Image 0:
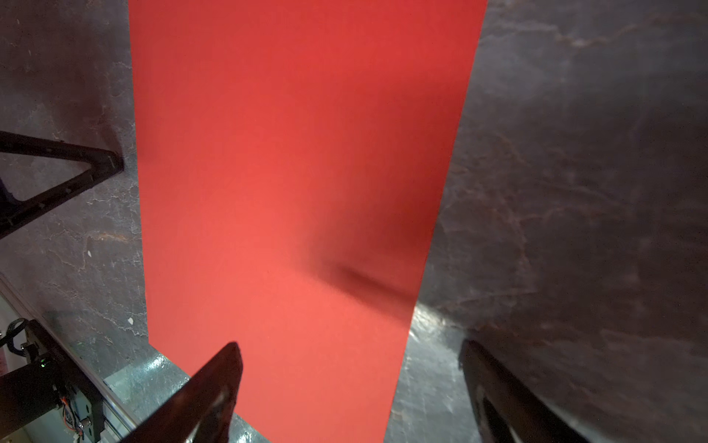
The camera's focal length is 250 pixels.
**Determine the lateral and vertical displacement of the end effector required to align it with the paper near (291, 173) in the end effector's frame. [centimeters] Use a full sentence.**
Before approaching the paper near (291, 173), the arm must first move 3.0 cm to the left and 5.1 cm up.

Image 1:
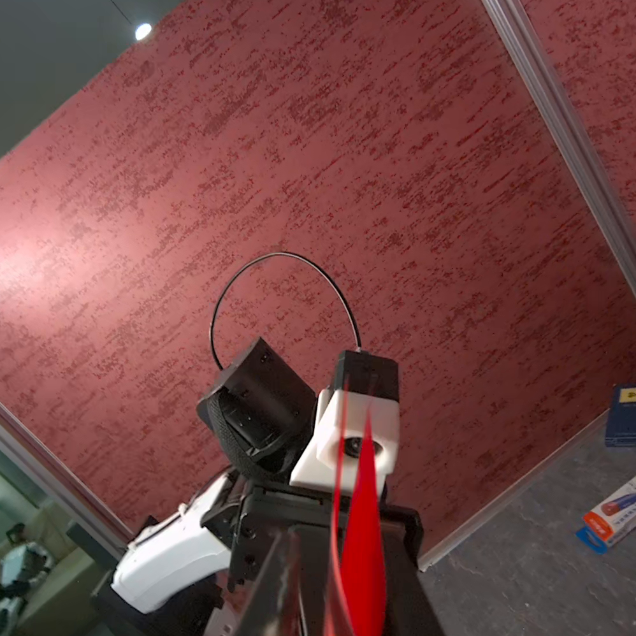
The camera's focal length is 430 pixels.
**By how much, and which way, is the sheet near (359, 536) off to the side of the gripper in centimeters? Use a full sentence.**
Laterally, the sheet near (359, 536) lies away from the gripper tips by 0.4 cm to the right.

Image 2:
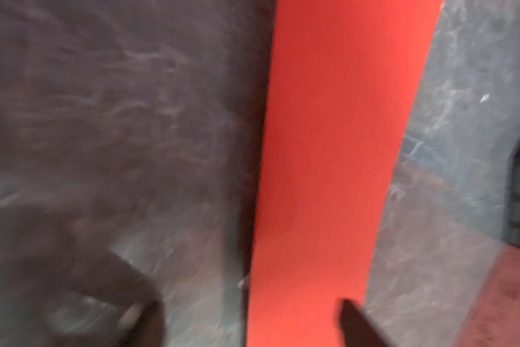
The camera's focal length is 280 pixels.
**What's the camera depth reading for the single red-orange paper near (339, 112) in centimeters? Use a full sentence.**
The single red-orange paper near (339, 112) lies at roughly 11.8 cm from the camera.

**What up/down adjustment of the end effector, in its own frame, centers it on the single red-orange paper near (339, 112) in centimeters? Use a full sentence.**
In the eye-in-hand camera, the up/down gap between the gripper's aim and the single red-orange paper near (339, 112) is 5.2 cm up.

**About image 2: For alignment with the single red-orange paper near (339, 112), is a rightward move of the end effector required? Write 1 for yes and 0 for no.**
1

